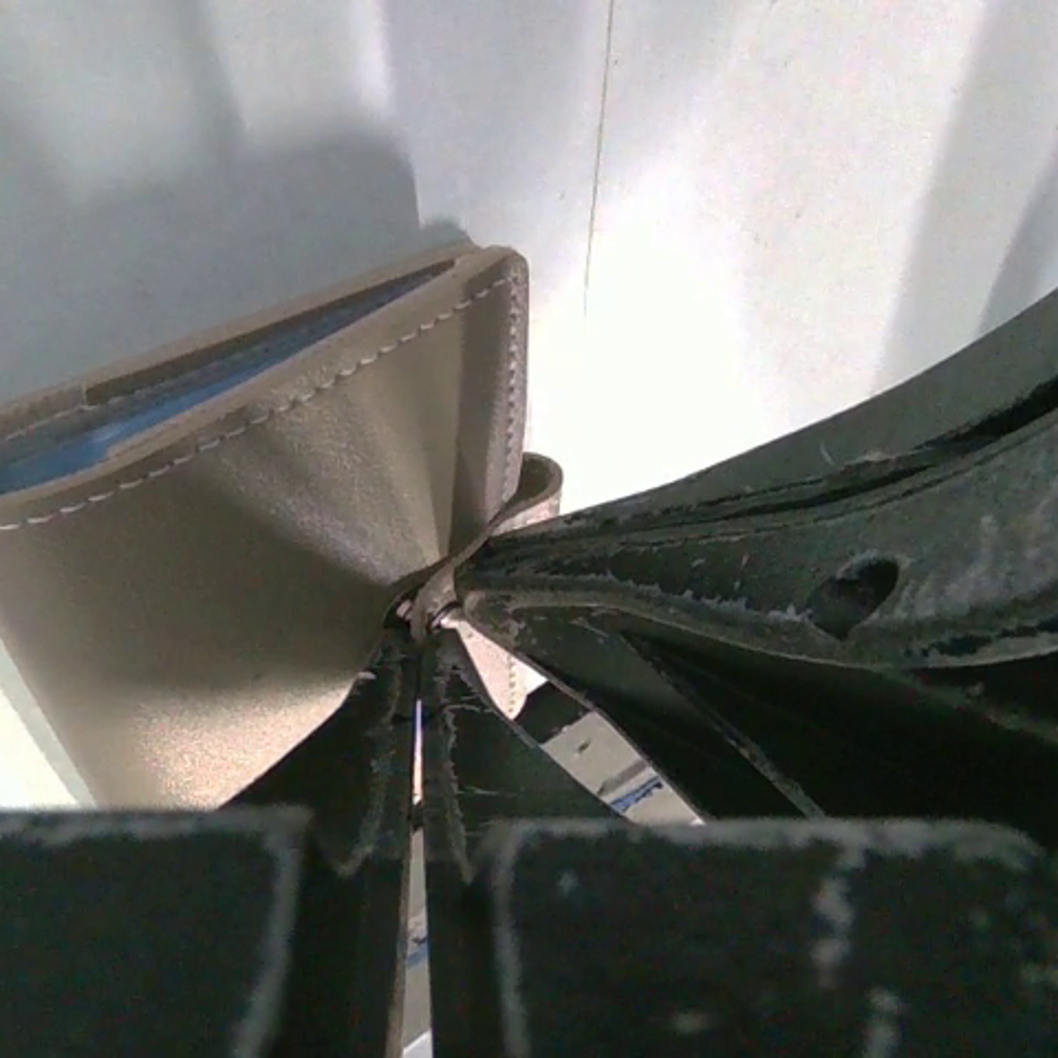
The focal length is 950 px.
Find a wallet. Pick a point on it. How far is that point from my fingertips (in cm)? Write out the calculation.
Where the fingertips would meet: pixel (420, 652), depth ≈ 14.9 cm
Wallet: pixel (199, 508), depth ≈ 11.3 cm
Ahead = object depth - fingertip depth = 11.3 - 14.9 = -3.6 cm
Right of the fingertips ≈ -2.6 cm
Down from the fingertips ≈ -2.2 cm
Total distance = sqrt(ahead^2 + right^2 + down^2) = sqrt((-3.6)^2 + (-2.6)^2 + (-2.2)^2) = 5.0 cm
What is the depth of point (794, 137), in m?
0.159
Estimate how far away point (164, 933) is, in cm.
3.2
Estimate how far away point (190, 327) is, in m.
0.112
